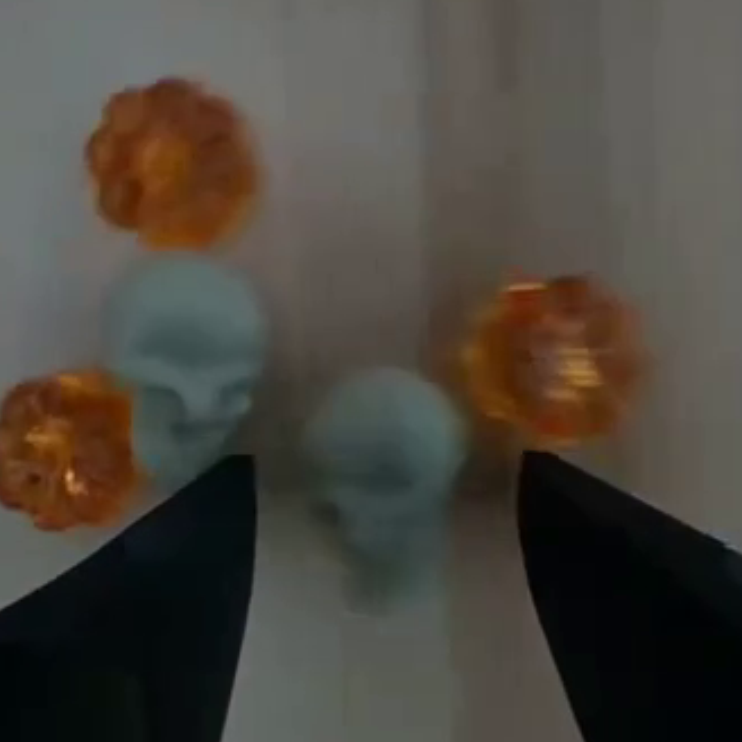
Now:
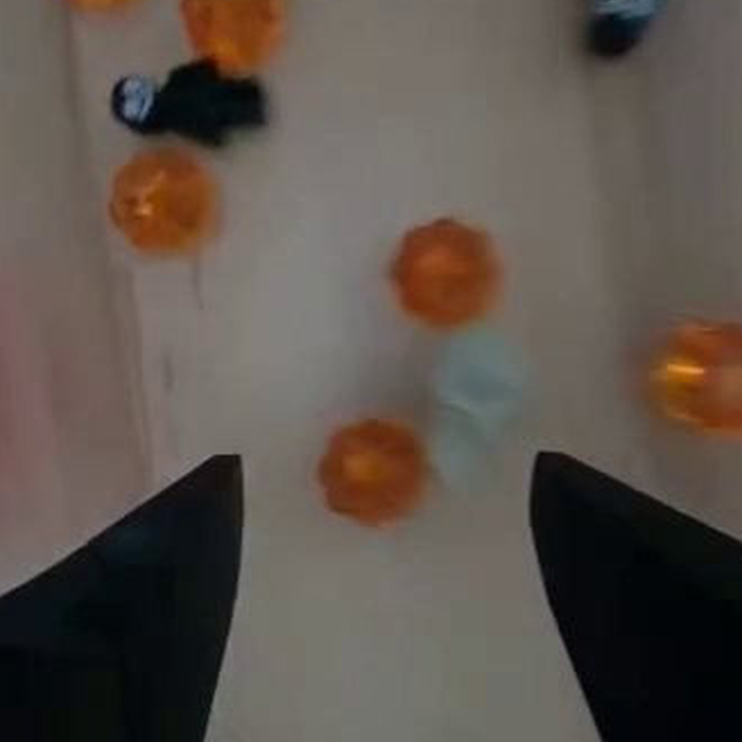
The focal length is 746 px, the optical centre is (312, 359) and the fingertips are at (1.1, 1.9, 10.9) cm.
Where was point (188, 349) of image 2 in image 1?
out of view
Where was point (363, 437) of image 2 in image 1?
[49, 403]
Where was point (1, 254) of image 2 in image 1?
out of view
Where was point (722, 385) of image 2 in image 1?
[556, 378]
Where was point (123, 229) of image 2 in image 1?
out of view
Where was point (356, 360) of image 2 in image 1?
[40, 290]
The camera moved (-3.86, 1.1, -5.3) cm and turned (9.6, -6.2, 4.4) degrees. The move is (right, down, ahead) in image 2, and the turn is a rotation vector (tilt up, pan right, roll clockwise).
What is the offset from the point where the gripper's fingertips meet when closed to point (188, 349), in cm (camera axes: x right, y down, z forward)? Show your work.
Match in image 1: out of view, so can't triangulate
Depth by eye ≈ 17.5 cm
Right of the camera = (x - centre x) × depth / focal length = (188 - 312) × 17.5 / 746 = -2.9 cm
Down from the camera = (y - centre y) × depth / focal length = (349 - 359) × 17.5 / 746 = -0.2 cm
From the fingertips = (right, down, depth) - fingertips = (-2.9, -0.2, 17.5) - (1.1, 1.9, 10.9) = (-4.0, -2.1, 6.6) cm
Is that point where the fingertips would close? no
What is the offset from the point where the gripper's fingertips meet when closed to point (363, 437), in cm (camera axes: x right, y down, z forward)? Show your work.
Match in image 1: (49, 403)
Lens distortion: small
With the camera's turn undone = (49, 403) rotated by (-9.6, 6.2, -4.4) degrees = (140, 545)
Parallax in x = 140 - 363 = -223 px
Pixels from centre = 140 - 312 = -172 px
Depth = (focal length × move right - pixels from centre × move ahead) / parallax = (746 × (-3.86) - (-172) × (-5.3)) / (-223) = (-2879.56 - 911.6) / (-223) = -3791.16 / (-223) = 17.0 cm
Right of the camera = (x - centre x) × depth / focal length = (363 - 312) × 17.0 / 746 = 1.2 cm
Down from the camera = (y - centre y) × depth / focal length = (437 - 359) × 17.0 / 746 = 1.8 cm
From the fingertips = (right, down, depth) - fingertips = (1.2, 1.8, 17.0) - (1.1, 1.9, 10.9) = (0.1, -0.1, 6.1) cm
Is that point where the fingertips would close? no
